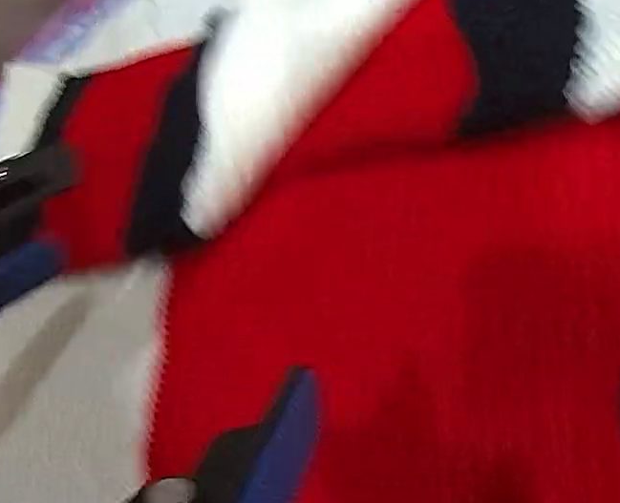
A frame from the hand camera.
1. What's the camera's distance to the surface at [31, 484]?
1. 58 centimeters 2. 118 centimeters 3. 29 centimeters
3
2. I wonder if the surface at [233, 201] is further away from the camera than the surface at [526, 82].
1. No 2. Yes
2
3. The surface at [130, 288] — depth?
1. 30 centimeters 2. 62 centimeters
1
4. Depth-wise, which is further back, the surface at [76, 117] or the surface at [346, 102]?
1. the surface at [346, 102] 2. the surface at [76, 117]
2
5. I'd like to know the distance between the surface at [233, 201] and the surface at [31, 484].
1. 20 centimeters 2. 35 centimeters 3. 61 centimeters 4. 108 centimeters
1
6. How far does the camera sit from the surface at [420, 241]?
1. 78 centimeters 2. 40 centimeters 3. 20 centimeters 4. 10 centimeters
3
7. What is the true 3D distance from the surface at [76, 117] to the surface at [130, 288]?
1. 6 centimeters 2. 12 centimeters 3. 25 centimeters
2
